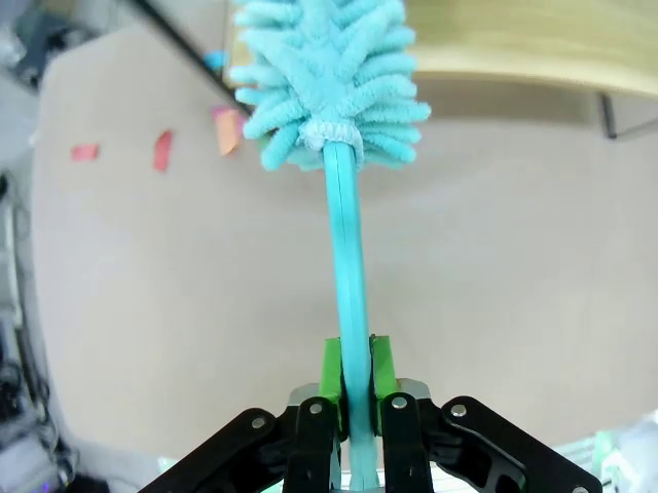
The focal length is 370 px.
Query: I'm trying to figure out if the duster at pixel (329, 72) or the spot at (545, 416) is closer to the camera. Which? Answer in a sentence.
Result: The closer one is the duster at pixel (329, 72).
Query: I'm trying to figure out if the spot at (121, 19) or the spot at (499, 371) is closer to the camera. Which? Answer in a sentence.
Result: The closer one is the spot at (499, 371).
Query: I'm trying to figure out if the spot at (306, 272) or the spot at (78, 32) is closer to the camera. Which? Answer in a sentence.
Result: The closer one is the spot at (306, 272).
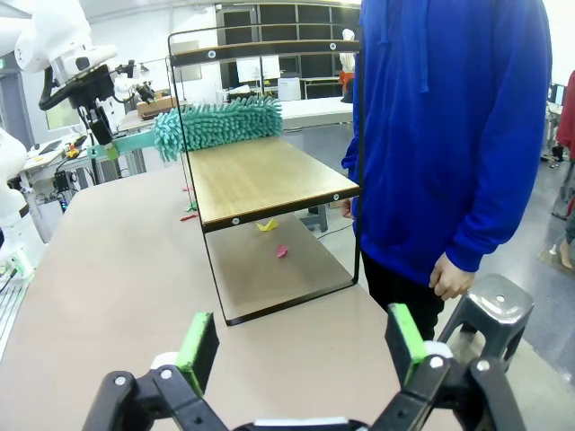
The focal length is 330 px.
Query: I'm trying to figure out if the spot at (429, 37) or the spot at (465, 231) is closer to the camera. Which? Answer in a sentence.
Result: The closer one is the spot at (429, 37).
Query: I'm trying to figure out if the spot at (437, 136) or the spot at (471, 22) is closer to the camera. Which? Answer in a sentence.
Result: The closer one is the spot at (471, 22).
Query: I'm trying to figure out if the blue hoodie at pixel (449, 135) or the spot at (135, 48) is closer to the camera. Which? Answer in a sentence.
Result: The closer one is the blue hoodie at pixel (449, 135).
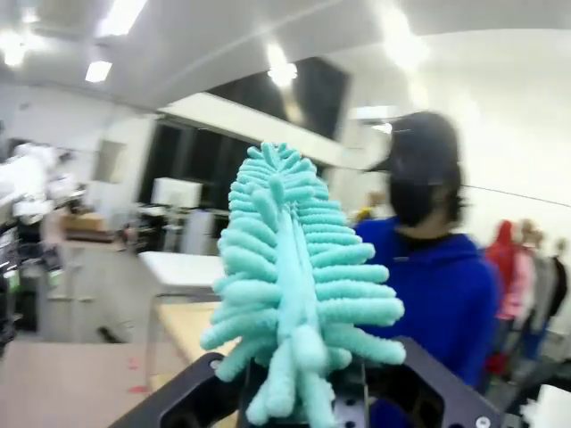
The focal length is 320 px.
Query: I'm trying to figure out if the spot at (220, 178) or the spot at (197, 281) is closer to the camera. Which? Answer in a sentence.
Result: The closer one is the spot at (197, 281).
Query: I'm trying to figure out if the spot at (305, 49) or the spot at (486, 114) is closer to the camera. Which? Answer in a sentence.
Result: The closer one is the spot at (305, 49).
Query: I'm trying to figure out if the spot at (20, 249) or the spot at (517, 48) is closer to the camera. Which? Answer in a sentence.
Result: The closer one is the spot at (20, 249).
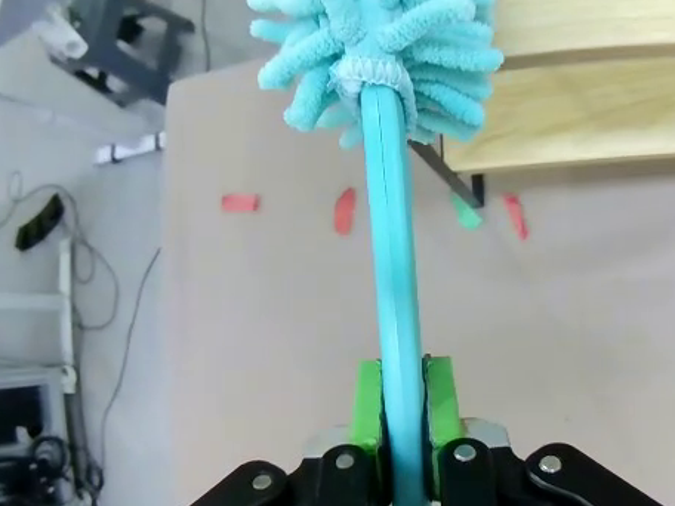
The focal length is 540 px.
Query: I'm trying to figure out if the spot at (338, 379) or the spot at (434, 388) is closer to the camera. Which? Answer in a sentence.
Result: The closer one is the spot at (434, 388).
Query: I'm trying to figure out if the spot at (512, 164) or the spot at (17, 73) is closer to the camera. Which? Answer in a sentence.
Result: The closer one is the spot at (512, 164).
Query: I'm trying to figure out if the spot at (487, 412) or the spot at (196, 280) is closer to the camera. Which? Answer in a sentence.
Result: The closer one is the spot at (487, 412).
